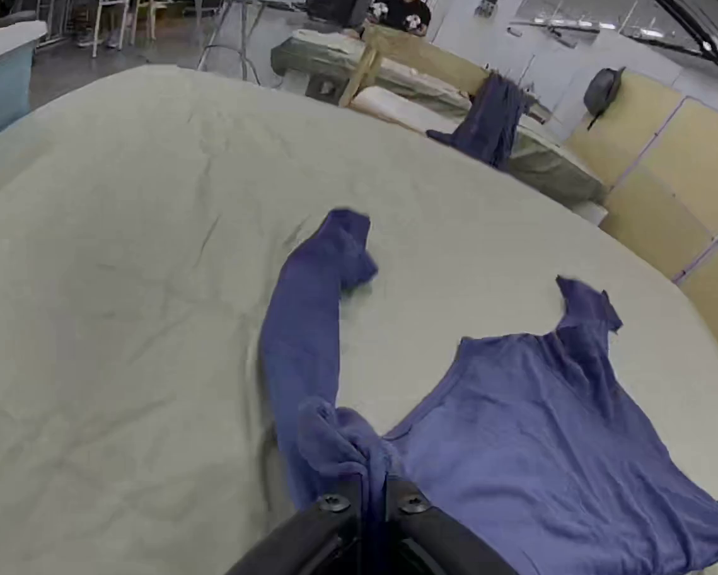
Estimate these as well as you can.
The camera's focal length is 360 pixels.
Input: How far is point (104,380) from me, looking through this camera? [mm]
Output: 220
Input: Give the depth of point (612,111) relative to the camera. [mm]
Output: 2264
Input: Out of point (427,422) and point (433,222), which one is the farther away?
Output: point (433,222)
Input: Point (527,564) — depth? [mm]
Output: 192
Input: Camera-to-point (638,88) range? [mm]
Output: 1993
